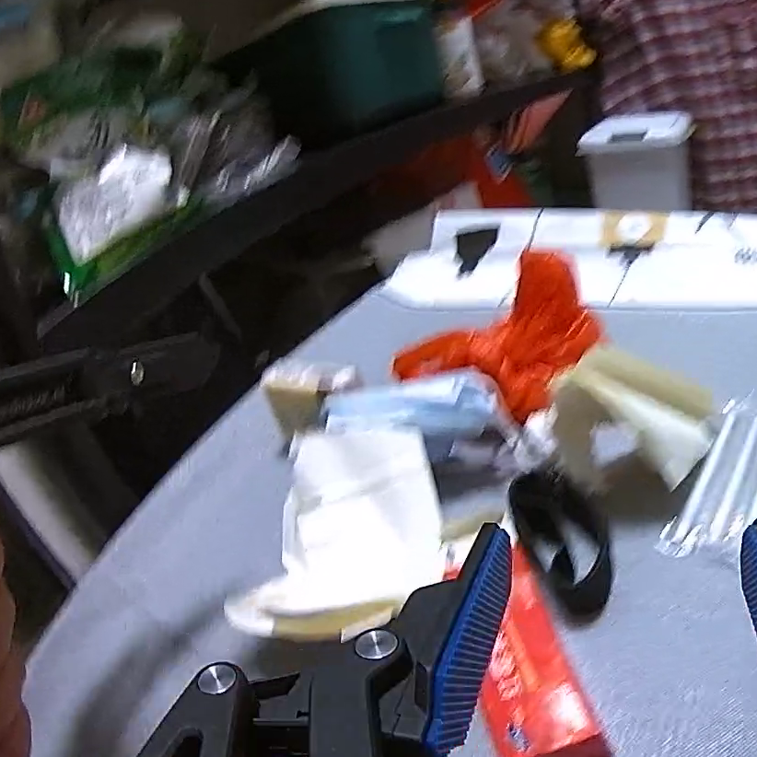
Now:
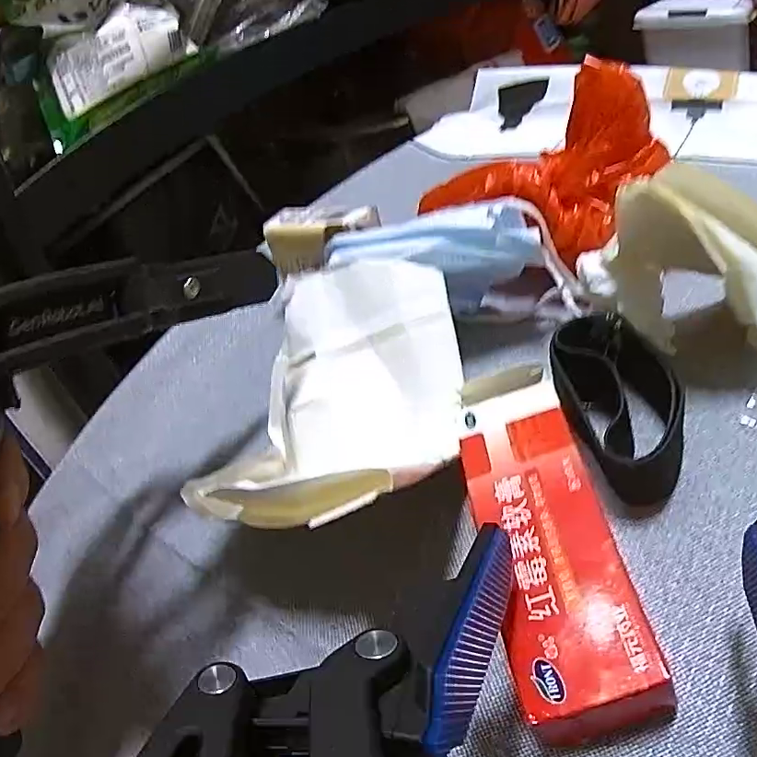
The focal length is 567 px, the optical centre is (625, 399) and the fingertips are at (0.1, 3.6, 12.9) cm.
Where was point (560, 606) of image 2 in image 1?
[523, 686]
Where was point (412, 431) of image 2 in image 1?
[403, 562]
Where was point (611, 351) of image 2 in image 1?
[554, 496]
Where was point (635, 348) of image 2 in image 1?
[572, 495]
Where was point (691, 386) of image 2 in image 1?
[617, 521]
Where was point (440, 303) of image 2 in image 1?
[421, 460]
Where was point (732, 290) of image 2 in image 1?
[644, 450]
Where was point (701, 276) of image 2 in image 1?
[624, 431]
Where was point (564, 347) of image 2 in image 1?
[518, 496]
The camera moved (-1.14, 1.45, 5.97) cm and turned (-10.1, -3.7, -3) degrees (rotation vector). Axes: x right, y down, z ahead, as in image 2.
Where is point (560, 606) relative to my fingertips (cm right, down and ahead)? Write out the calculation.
Same point in image 1: (523, 686)
Lens distortion: too large to triangulate
Depth by eye ≈ 12.5 cm
Right of the camera ≈ -1.5 cm
Down from the camera ≈ 4.8 cm
Offset = (right, down, depth) - fingertips = (-1.5, 4.8, 12.5) - (0.1, 3.6, 12.9) = (-1.6, 1.2, -0.4) cm
Would closing now pinch that exact spot? maybe
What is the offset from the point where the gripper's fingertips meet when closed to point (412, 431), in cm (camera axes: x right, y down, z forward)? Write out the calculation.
Same point in image 1: (403, 562)
Lens distortion: too large to triangulate
Depth by eye ≈ 18.5 cm
Right of the camera ≈ -7.3 cm
Down from the camera ≈ 1.1 cm
Offset = (right, down, depth) - fingertips = (-7.3, 1.1, 18.5) - (0.1, 3.6, 12.9) = (-7.4, -2.5, 5.6) cm
Would closing now pinch that exact spot? no
